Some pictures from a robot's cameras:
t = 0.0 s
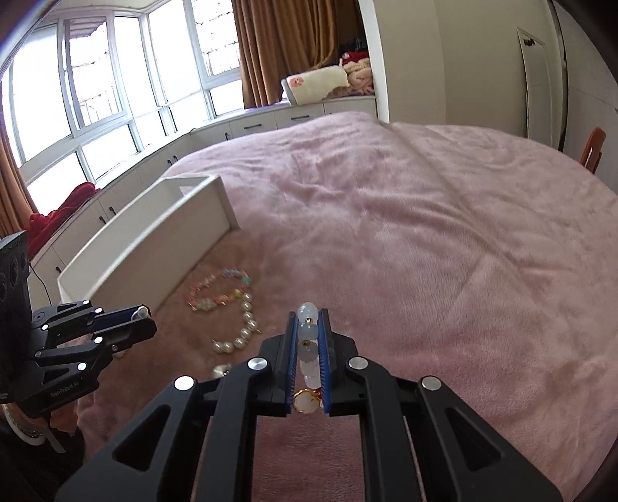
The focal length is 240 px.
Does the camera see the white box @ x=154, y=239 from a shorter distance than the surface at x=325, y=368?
no
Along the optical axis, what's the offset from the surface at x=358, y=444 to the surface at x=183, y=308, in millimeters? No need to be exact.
Depth difference is 146 mm.
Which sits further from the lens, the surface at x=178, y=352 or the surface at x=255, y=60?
I'd go with the surface at x=255, y=60.
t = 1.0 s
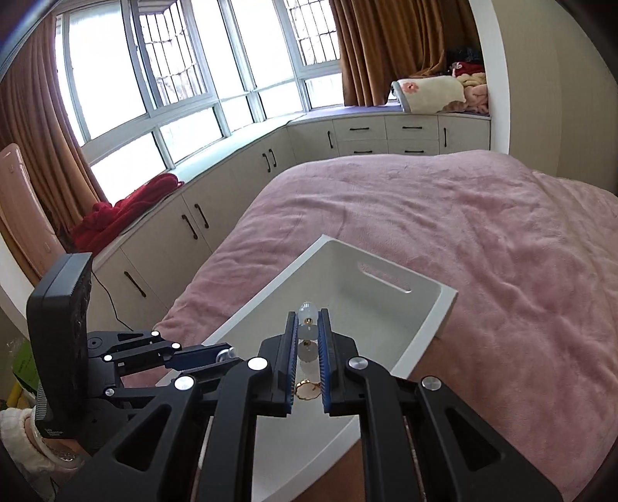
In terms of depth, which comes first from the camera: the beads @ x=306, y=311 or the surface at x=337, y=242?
The beads @ x=306, y=311 sit closer.
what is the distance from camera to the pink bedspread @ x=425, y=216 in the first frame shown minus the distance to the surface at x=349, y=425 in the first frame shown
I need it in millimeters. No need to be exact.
By about 107 mm.
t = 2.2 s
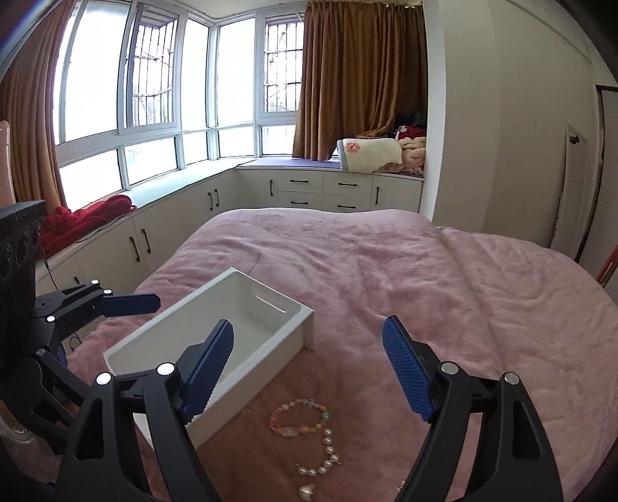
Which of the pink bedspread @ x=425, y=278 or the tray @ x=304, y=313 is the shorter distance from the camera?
The tray, it seems.
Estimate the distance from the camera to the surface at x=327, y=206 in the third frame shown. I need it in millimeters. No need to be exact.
Somewhere near 1743 mm.
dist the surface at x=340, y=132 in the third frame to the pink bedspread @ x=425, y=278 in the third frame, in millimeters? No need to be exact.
My estimate is 1850 mm.
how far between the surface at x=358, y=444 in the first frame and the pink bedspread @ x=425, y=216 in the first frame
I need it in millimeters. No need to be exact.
Best guess: 235 mm.
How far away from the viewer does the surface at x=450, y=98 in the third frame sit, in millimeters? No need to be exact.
I'd say 915 mm.
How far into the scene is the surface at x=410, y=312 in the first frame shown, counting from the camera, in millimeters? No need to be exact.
The camera is 184 mm from the surface at x=410, y=312 in the first frame shown.
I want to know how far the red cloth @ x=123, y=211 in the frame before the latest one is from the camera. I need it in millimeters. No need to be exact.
Looks like 704 mm.
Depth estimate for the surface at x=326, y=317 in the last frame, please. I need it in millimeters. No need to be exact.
About 443 mm from the camera.
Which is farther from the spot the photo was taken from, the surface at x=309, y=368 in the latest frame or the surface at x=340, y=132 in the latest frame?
That would be the surface at x=340, y=132 in the latest frame.
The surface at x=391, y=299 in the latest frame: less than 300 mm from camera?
no
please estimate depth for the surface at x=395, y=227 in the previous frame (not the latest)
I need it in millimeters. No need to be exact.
Its depth is about 434 mm.
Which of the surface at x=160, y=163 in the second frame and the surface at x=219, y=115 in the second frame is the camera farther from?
I think the surface at x=219, y=115 in the second frame.
